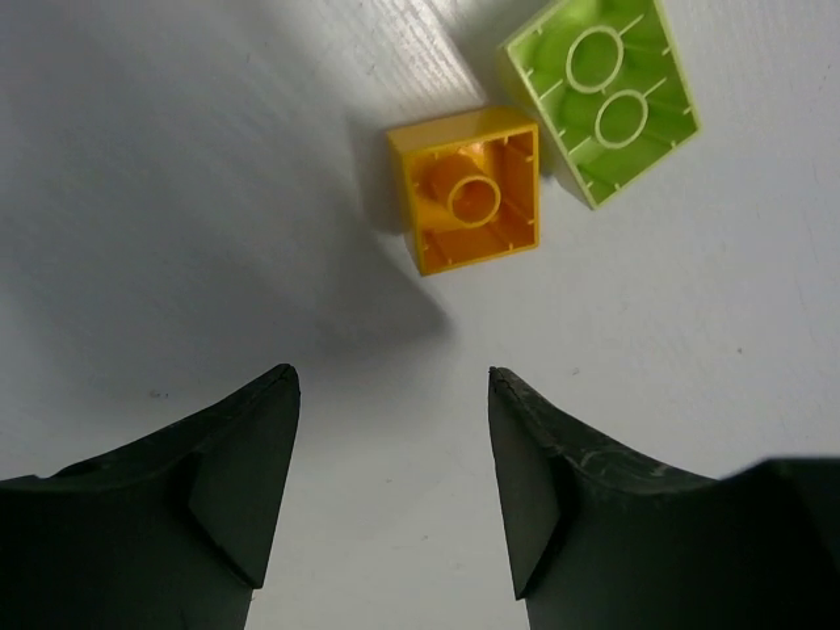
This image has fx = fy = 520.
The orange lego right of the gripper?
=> yes
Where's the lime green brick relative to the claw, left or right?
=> right
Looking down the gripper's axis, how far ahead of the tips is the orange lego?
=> 1.0 inches
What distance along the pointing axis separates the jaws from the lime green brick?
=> 1.4 inches
